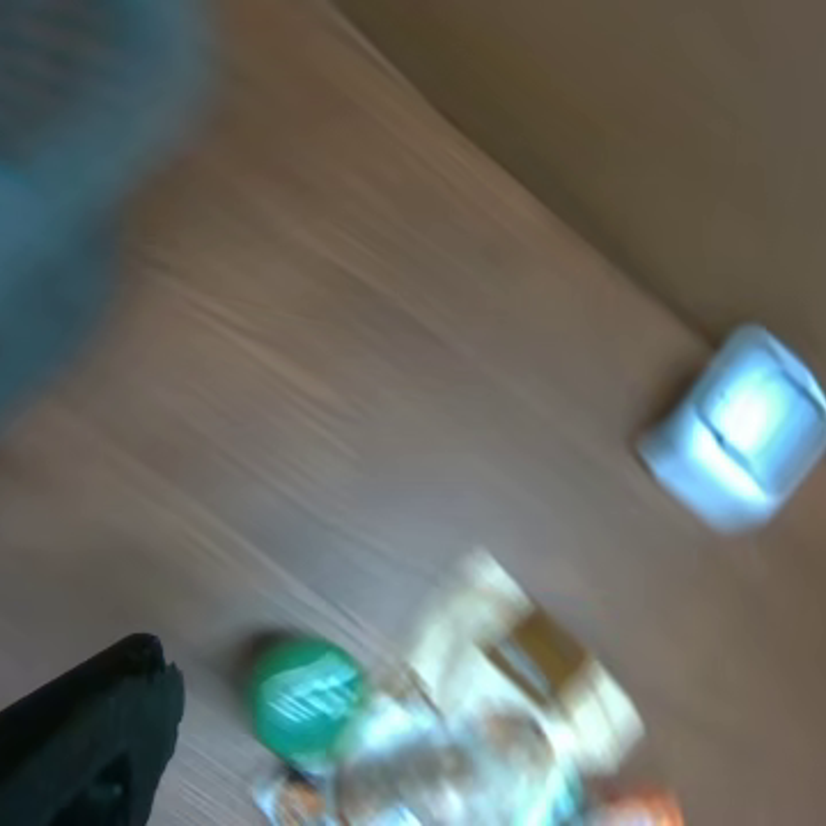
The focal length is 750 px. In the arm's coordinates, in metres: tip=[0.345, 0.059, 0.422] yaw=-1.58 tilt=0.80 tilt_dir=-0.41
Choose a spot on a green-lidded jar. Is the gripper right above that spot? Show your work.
Green-lidded jar: at (306, 678)
Going straight down, the gripper lands at: (219, 625)
Offset right in the image ≈ 0.043 m
Offset up in the image ≈ -0.028 m
Image right, in the arm's axes = (cos(yaw), sin(yaw)) = (cos(-1.58), sin(-1.58)) = (-0.009, -1.000)
Image up, in the arm's axes = (-sin(yaw), cos(yaw)) = (1.000, -0.009)
Move = offset right × image right + offset up × image up = 0.043 × (-0.009, -1.000) + (-0.028) × (1.000, -0.009) = (-0.028, -0.043) m
Goal = tip + move = (0.345, 0.059) + (-0.028, -0.043) = (0.317, 0.016) m
Length of the move = √((-0.028)² + (-0.043)²) = 0.051 m
Lined up (within 0.02 m)? 0.051 ≥ 0.02, so no
